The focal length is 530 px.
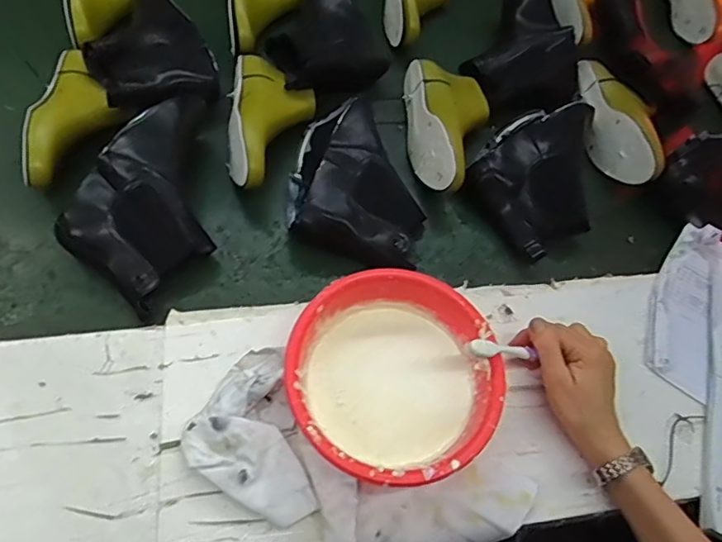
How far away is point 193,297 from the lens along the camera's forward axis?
0.603 meters

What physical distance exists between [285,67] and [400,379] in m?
0.481

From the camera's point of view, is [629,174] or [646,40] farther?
[646,40]

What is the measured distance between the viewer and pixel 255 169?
0.635m

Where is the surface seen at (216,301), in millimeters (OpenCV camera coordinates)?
(-165, 35, 604)

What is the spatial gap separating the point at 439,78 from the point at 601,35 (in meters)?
0.306

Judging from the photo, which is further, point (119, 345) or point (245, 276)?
point (245, 276)

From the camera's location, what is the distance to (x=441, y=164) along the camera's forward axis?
65.5 cm

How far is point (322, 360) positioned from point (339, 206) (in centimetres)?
20.2

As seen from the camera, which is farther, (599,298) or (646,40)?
(646,40)

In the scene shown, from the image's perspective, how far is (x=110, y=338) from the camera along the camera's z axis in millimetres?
527

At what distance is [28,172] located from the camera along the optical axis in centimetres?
60.5

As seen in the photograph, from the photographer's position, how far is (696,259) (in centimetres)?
64.5

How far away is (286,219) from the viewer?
664mm

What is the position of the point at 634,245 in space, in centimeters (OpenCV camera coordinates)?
(35.5, -3.3, 69.0)

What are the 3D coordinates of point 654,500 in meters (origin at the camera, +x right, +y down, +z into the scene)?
(0.256, 0.200, 0.464)

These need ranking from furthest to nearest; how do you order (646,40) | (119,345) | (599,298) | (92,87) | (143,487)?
1. (646,40)
2. (92,87)
3. (599,298)
4. (119,345)
5. (143,487)

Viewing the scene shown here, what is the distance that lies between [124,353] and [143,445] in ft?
0.306

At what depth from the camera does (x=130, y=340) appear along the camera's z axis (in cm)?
52.9

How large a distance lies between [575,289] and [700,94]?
1.602ft

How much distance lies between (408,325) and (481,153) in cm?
31.6

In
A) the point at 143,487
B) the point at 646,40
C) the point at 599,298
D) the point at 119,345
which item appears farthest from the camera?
the point at 646,40

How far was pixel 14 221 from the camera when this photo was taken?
637 mm
